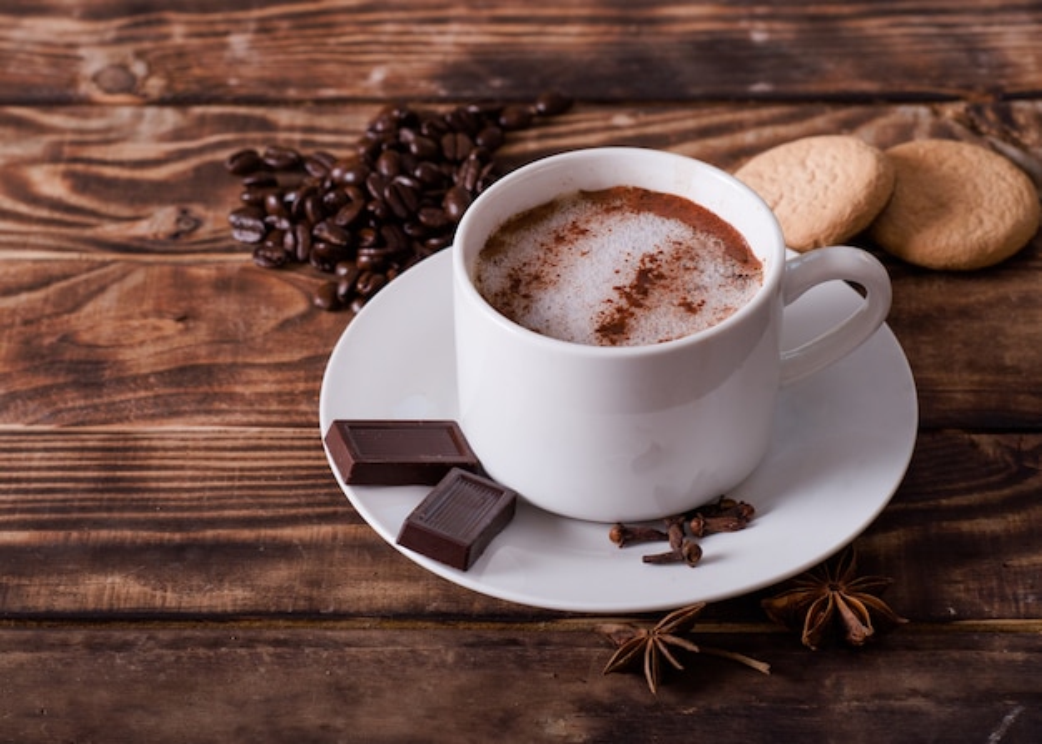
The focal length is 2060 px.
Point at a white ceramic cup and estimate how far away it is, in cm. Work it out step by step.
Location: (650, 388)
Edge pixels: (463, 428), (879, 265)
Apparent size = sqrt((879 - 463)^2 + (428 - 265)^2) = 447 px
Real size: about 10.8 cm
Depth = focal length * real size / apparent size = 2060 * 10.8 / 447 = 49.8 cm
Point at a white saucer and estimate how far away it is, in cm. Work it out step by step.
Location: (580, 560)
Edge pixels: (320, 425), (894, 485)
Apparent size = sqrt((894 - 320)^2 + (485 - 425)^2) = 577 px
Real size: about 14.4 cm
Depth = focal length * real size / apparent size = 2060 * 14.4 / 577 = 51.4 cm
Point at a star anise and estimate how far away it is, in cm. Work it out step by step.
Location: (663, 644)
Edge pixels: (601, 631), (769, 666)
Apparent size = sqrt((769 - 601)^2 + (666 - 631)^2) = 172 px
Real size: about 4.2 cm
Depth = focal length * real size / apparent size = 2060 * 4.2 / 172 = 50.3 cm
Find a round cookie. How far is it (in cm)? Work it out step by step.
Location: (956, 207)
Edge pixels: (891, 202), (1041, 210)
Apparent size = sqrt((1041 - 891)^2 + (210 - 202)^2) = 150 px
Real size: about 4.5 cm
Depth = focal length * real size / apparent size = 2060 * 4.5 / 150 = 61.8 cm
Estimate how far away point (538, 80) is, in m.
0.705
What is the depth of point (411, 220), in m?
0.632
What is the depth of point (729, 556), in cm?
49.1
